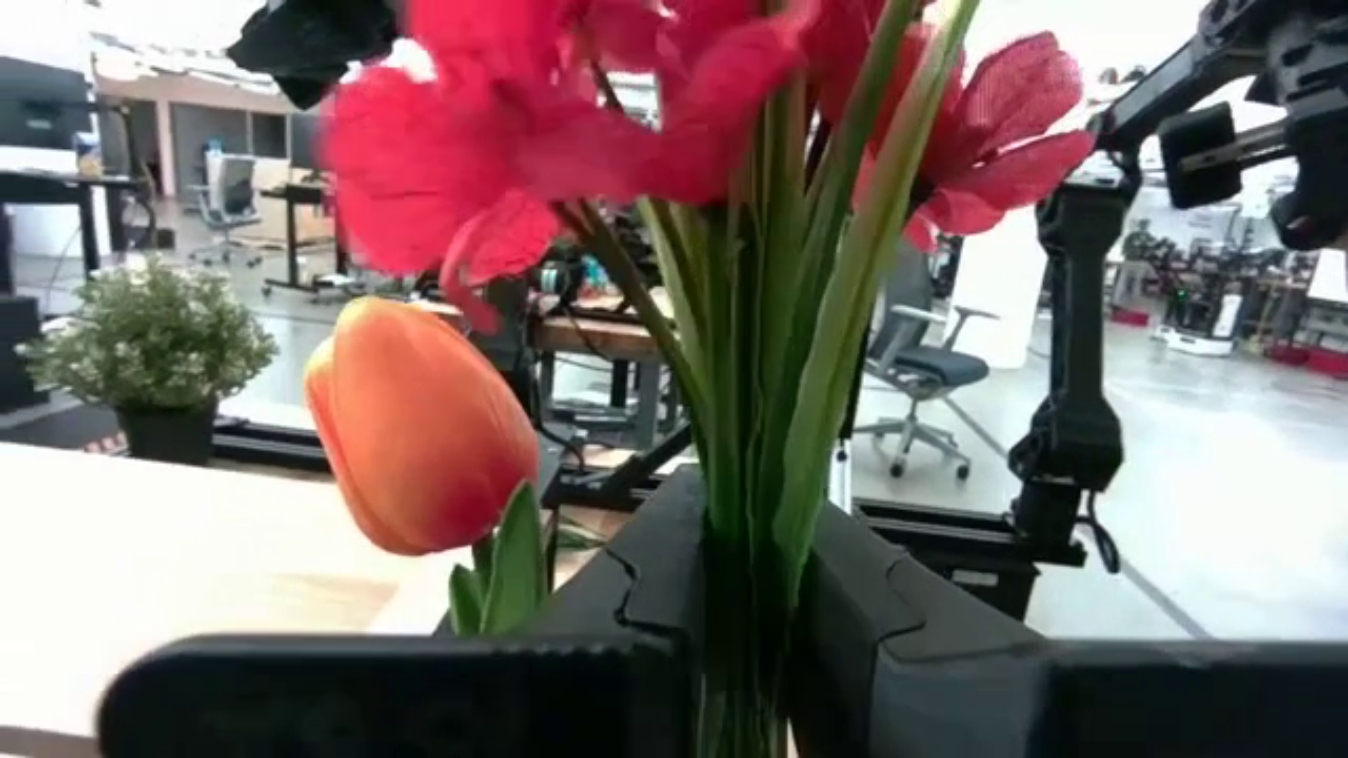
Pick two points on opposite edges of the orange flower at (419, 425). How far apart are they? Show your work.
Real size: about 4.0 cm
Opposite edges: (357, 300), (475, 537)
Size in the image = sqrt((475 - 357)^2 + (537 - 300)^2) = 265 px
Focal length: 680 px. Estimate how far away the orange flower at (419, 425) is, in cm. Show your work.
Distance = focal length * real size / size in the image = 680 * 4.0 / 265 = 10.3 cm
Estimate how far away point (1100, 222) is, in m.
0.697
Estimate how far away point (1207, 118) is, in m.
0.449
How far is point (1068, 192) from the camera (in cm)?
70.1
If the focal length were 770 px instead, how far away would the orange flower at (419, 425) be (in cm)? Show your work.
Distance = focal length * real size / size in the image = 770 * 4.0 / 265 = 11.6 cm
